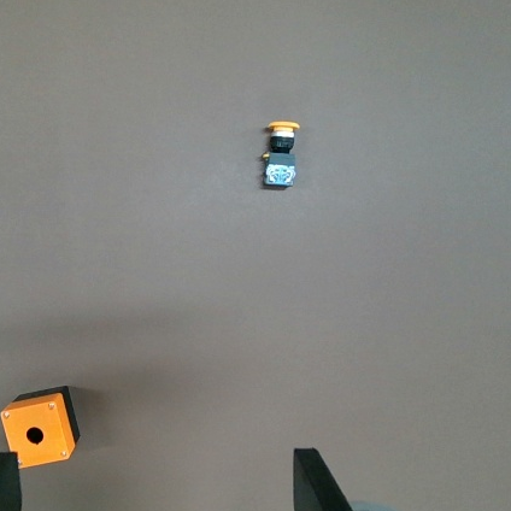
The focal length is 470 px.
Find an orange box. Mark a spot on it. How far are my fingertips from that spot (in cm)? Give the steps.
Where the fingertips would meet: at (156, 458), depth ≈ 16.4 cm
Orange box: at (37, 422), depth ≈ 57.8 cm
Ahead = object depth − fingertip depth = 57.8 − 16.4 = 41.4 cm
Right of the fingertips ≈ -17.5 cm
Down from the fingertips ≈ 10.7 cm
Distance = √(ahead² + right² + down²) = √(41.4² + (-17.5)² + 10.7²) = 46.2 cm
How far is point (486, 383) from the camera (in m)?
0.64
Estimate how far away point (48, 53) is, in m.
0.59
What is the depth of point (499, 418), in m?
0.64
